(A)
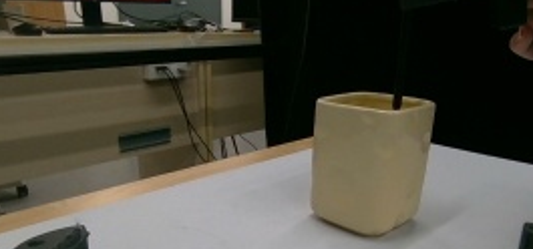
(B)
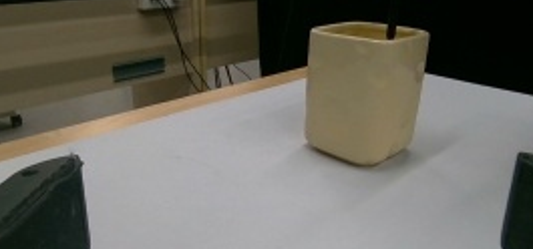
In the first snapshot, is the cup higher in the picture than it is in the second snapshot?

no

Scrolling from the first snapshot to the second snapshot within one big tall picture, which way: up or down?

down

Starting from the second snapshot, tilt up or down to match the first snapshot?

up

